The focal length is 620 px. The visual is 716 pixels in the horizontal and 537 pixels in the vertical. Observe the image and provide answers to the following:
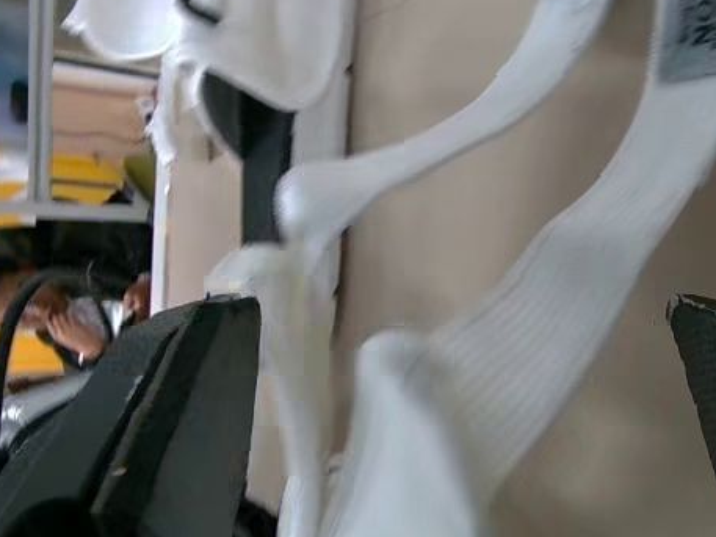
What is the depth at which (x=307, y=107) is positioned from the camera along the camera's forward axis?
0.841ft

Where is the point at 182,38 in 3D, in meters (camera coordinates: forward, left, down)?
(0.230, 0.065, -0.085)

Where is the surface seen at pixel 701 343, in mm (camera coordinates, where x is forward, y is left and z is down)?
(87, -50, 11)

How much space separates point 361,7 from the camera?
270 millimetres

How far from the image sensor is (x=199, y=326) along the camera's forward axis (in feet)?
0.254

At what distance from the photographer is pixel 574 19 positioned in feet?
0.465

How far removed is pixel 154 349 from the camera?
0.072m

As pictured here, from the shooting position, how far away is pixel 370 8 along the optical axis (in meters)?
0.263

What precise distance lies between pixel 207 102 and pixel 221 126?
1.3cm

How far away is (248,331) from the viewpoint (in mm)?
94

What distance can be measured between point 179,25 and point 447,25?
9.9 cm

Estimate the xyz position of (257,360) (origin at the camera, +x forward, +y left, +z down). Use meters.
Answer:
(0.099, 0.016, 0.015)

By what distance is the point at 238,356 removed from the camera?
8.8 centimetres

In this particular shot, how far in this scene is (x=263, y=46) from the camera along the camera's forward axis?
247mm
